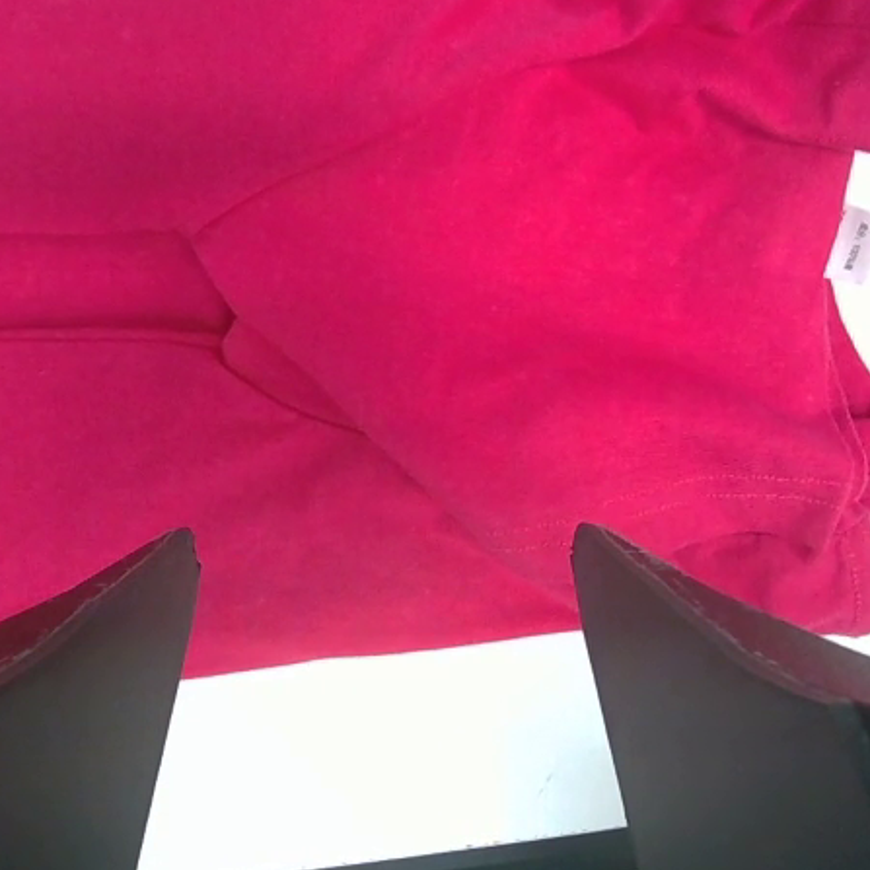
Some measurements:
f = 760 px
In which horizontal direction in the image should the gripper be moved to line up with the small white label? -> right
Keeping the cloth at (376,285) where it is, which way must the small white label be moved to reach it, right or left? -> left
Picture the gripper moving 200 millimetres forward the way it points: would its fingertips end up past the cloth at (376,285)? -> yes
